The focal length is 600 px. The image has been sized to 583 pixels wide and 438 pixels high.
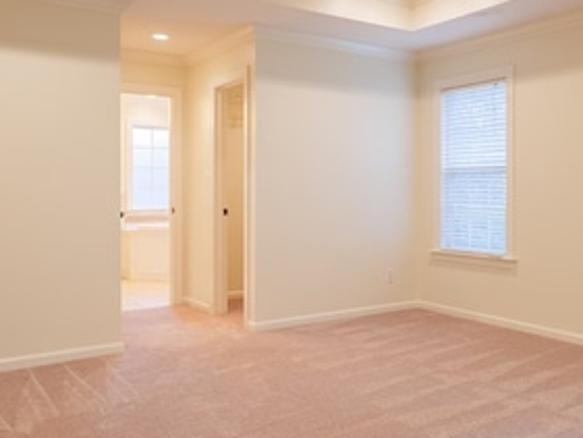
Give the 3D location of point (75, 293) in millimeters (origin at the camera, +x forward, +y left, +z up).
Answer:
(4556, 1495, -521)

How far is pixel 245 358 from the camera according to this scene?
446 centimetres

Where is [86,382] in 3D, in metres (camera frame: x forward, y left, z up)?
(4.03, 1.25, -1.02)

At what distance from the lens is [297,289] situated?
5.38 m

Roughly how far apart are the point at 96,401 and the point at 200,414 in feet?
2.21

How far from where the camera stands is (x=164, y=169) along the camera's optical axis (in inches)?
365

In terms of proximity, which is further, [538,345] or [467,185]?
[467,185]

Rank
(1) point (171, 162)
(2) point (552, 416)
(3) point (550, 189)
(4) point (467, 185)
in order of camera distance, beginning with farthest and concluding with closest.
(1) point (171, 162) > (4) point (467, 185) > (3) point (550, 189) > (2) point (552, 416)

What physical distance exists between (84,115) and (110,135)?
23cm

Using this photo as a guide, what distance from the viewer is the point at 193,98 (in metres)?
6.40

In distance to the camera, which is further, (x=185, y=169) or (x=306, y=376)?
(x=185, y=169)

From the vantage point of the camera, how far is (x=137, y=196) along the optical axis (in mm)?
9125

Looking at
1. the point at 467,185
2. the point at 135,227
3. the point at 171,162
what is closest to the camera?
the point at 467,185

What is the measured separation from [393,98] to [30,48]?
3156 mm

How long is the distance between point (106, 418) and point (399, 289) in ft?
10.8

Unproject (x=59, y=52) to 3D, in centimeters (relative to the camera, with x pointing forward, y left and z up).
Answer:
(442, 159, 117)

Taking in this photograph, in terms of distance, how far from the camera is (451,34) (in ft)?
17.0

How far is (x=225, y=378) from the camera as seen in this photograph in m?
4.01

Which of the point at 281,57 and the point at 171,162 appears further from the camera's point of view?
the point at 171,162

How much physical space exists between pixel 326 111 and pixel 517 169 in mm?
1779

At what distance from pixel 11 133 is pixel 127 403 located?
199 cm

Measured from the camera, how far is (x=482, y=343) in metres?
4.60

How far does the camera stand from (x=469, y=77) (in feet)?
17.6
